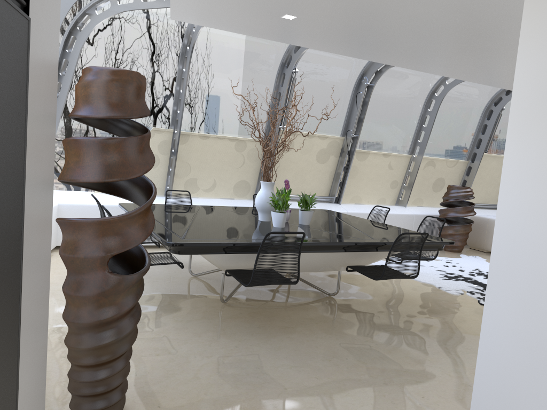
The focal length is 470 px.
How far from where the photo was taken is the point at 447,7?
4.18 meters

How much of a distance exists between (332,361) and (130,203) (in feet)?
10.9

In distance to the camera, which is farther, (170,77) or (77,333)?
(170,77)

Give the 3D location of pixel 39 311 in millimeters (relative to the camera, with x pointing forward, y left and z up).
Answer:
(1763, 870, -397)

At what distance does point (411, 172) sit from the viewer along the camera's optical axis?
9079 mm

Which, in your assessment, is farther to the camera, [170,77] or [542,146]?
[170,77]

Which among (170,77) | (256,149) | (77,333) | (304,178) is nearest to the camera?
(77,333)

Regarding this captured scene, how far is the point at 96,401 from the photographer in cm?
245

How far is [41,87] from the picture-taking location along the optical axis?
1.61m

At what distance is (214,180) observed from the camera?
759cm

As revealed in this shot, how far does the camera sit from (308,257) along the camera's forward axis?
456cm

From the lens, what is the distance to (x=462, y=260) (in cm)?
800

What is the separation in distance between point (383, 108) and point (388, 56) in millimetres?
2266

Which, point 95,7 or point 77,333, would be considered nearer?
point 77,333

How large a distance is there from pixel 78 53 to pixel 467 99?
691cm

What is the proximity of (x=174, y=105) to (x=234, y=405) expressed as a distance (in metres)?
5.02

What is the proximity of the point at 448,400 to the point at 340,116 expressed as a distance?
5.78 metres

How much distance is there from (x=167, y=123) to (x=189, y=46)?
115 cm

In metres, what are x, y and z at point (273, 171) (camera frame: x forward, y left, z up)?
(7.96, 0.00, 0.56)

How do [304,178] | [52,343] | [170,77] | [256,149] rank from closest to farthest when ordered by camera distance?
1. [52,343]
2. [170,77]
3. [256,149]
4. [304,178]

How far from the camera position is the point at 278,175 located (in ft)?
26.3

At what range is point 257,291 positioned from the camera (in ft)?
16.9

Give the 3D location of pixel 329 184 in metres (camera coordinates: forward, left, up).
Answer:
(8.56, -1.02, 0.36)
